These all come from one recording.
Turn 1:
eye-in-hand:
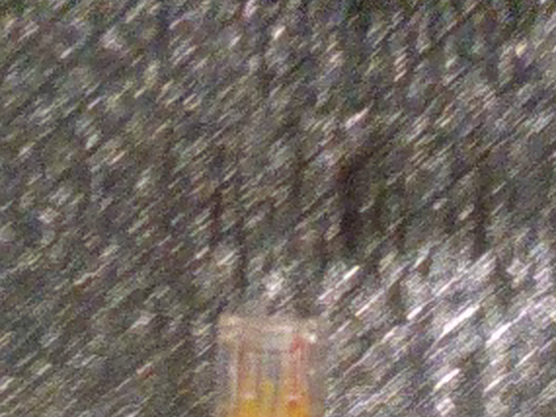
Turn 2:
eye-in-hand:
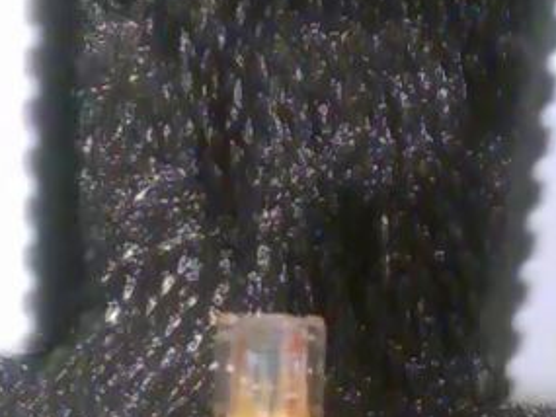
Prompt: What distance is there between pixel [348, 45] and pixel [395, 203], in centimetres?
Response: The segment joining pixel [348, 45] and pixel [395, 203] has a length of 5.3 centimetres.

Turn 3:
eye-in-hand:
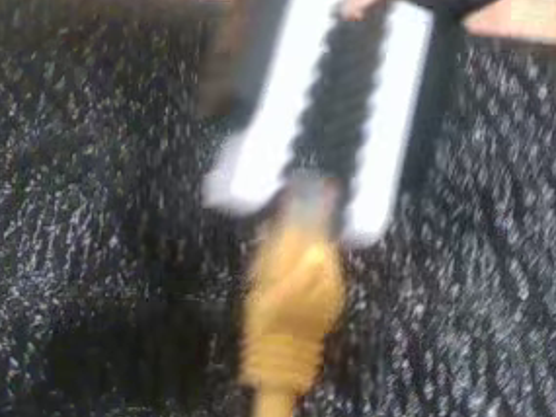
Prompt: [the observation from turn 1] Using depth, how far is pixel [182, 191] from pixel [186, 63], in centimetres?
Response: As the crow flies, pixel [182, 191] to pixel [186, 63] is 3.0 centimetres.

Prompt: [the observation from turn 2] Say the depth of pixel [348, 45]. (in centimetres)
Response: Pixel [348, 45] has a depth from the camera of 38.0 centimetres.

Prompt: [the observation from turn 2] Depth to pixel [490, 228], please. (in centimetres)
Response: By my estimate, pixel [490, 228] is 36.3 centimetres from the camera.

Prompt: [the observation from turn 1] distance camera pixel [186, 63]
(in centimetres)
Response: In camera coordinates, pixel [186, 63] has a depth of 27.4 centimetres.

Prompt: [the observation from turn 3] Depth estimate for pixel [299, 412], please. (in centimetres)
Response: The range from the camera to pixel [299, 412] is 46.1 centimetres.

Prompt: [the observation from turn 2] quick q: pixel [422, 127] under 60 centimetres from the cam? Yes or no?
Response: yes

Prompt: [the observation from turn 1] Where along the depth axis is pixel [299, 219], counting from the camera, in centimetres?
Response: The range from the camera to pixel [299, 219] is 28.0 centimetres.

